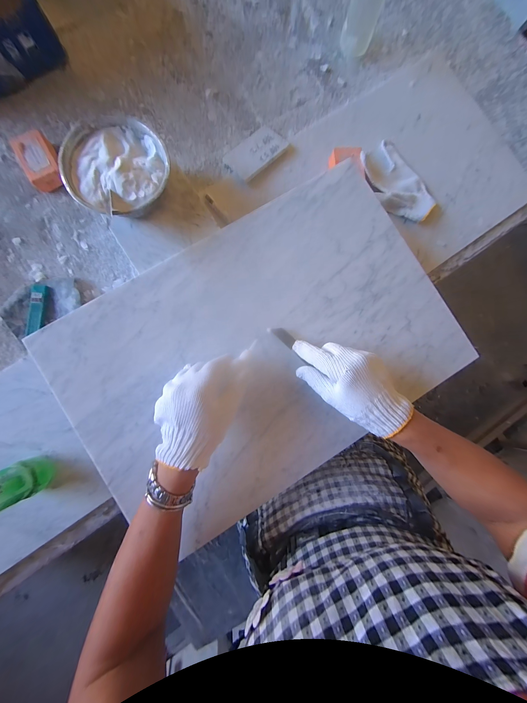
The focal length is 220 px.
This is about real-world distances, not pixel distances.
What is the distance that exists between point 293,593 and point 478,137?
3.001 feet

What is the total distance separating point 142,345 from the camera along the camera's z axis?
0.344 m

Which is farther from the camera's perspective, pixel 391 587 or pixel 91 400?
pixel 91 400

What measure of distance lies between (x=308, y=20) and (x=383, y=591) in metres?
0.999

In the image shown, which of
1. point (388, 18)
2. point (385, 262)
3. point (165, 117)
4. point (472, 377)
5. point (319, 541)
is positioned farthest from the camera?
point (472, 377)

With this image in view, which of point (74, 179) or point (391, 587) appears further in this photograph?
point (74, 179)

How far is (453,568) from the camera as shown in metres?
0.201

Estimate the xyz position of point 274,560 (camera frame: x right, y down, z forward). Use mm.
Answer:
(16, 309, 329)

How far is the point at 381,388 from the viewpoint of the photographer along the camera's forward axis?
26.7cm

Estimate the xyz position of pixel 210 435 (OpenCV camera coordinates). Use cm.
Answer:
(-6.3, 9.9, 26.4)

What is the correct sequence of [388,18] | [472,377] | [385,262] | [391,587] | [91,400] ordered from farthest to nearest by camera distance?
[472,377], [388,18], [385,262], [91,400], [391,587]

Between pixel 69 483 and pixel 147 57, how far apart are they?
0.866m

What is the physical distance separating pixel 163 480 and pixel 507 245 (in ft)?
7.046

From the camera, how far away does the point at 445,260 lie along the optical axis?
48.4cm

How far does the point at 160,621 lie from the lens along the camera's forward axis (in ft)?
0.835

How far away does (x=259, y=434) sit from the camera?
346 millimetres

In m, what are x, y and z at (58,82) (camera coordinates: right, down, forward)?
(-0.414, -0.542, 0.450)

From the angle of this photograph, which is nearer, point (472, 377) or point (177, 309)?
point (177, 309)

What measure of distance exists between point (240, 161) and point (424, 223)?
1.319 ft

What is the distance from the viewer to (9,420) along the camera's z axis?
16.15 inches

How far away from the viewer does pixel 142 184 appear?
31.8cm

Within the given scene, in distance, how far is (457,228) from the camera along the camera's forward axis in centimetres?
48.5

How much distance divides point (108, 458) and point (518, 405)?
1.941 m
